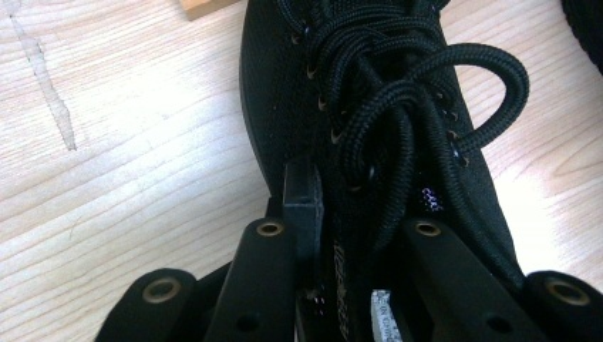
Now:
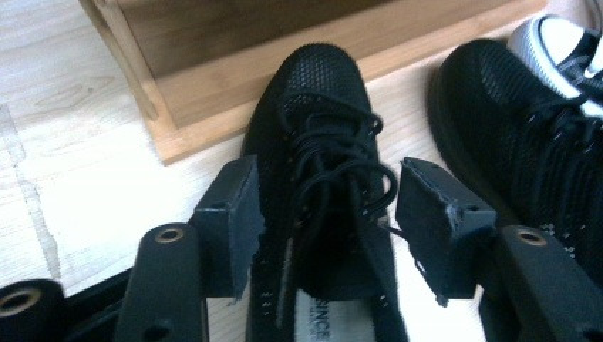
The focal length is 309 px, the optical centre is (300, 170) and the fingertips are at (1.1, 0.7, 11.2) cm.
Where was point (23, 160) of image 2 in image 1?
[19, 9]
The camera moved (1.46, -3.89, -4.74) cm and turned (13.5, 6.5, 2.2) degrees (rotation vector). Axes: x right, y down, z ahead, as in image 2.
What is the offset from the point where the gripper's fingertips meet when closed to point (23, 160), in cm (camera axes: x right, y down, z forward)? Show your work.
Match in image 1: (19, 9)
Lens distortion: small
With the camera's turn undone = (19, 9) rotated by (-13.5, -6.5, -2.2) degrees = (-27, 92)
Disparity in y = 92 - 160 = -68 px
Pixels from centre = 92 - 170 = -78 px
Depth = (focal length * move down - pixels from centre * move ahead) / disparity = (309 * (-3.89) - (-78) * (-4.74)) / (-68) = (-1202.01 - 369.72) / (-68) = -1571.73 / (-68) = 23.1 cm
Right of the camera: about -20.9 cm
Down from the camera: about -0.8 cm
From the fingertips = (right, down, depth) - fingertips = (-20.9, -0.8, 23.1) - (1.1, 0.7, 11.2) = (-22.0, -1.5, 11.9) cm
If I closed now, would that point be between the fingertips? no
